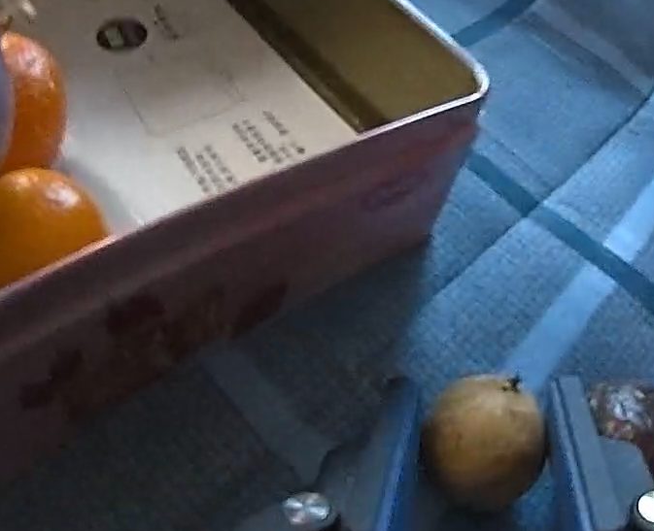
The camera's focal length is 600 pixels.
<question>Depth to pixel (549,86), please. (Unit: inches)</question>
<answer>~8.7 inches</answer>
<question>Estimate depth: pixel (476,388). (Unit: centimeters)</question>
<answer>~11.3 centimeters</answer>
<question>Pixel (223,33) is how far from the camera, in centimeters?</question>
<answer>~19.8 centimeters</answer>
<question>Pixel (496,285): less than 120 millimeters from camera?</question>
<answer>no</answer>
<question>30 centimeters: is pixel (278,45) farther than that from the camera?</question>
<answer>no</answer>
